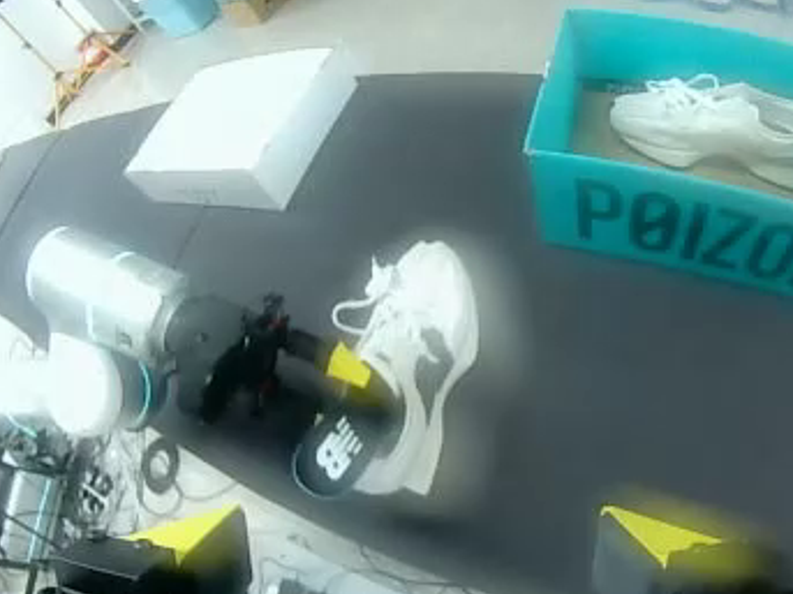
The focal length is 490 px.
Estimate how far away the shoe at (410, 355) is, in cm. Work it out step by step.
True size ~ 25.1 cm
Edge pixels: (397, 262), (429, 491)
Size in the image = sqrt((429 - 397)**2 + (491 - 262)**2) = 231 px
Distance = focal length * true size / size in the image = 490 * 25.1 / 231 = 53.2 cm
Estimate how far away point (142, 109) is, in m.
1.073
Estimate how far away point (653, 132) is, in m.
0.527
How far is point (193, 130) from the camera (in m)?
0.743
